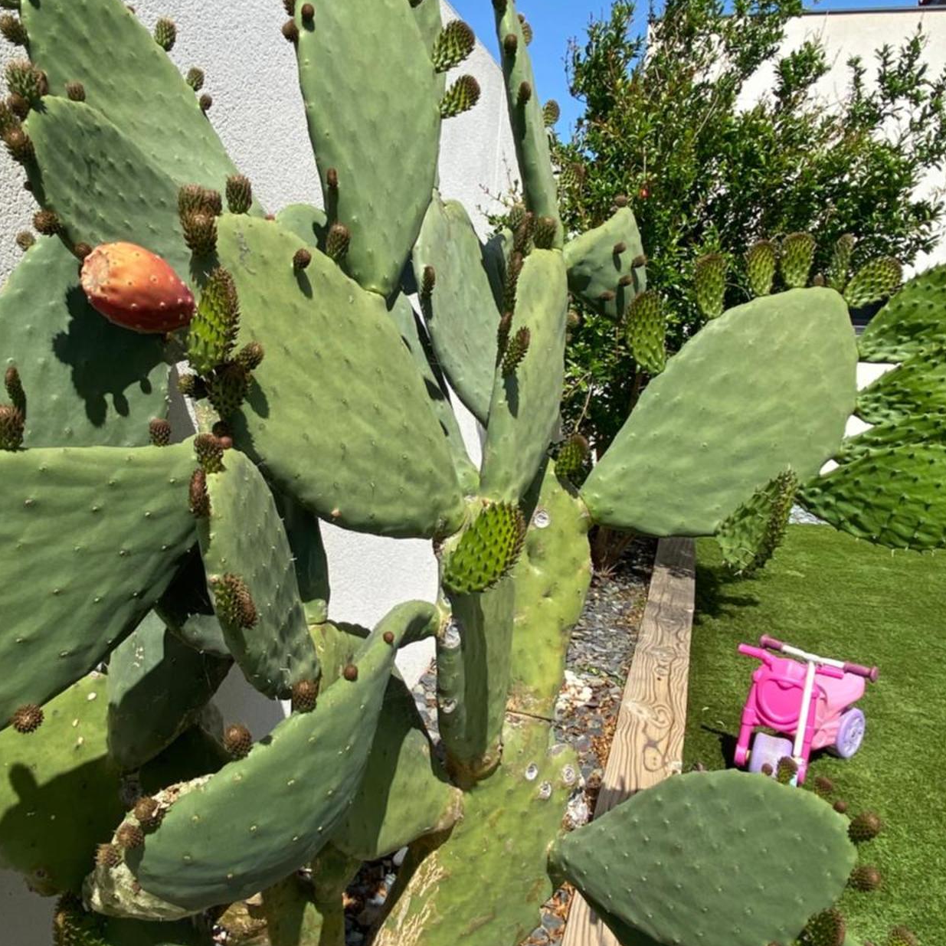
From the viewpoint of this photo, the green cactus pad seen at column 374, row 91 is 41.1 in away.
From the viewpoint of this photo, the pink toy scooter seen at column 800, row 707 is 83.4 in away.
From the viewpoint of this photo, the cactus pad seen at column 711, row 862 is 39.4 in away.
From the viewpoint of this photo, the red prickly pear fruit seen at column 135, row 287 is 30.1 in away.
